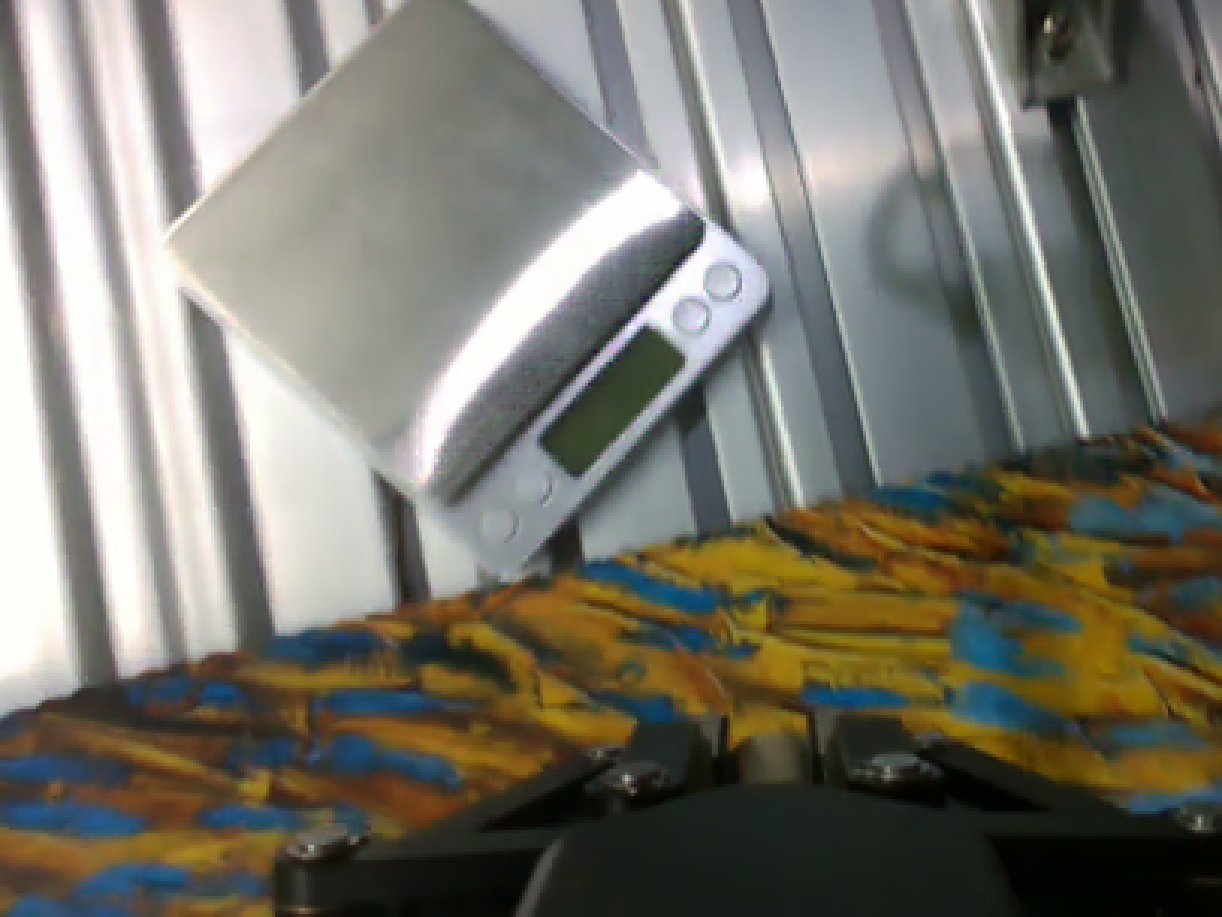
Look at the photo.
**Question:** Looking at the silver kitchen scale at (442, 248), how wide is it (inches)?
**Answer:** 5 in

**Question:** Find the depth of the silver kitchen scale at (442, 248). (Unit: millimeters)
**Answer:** 346 mm

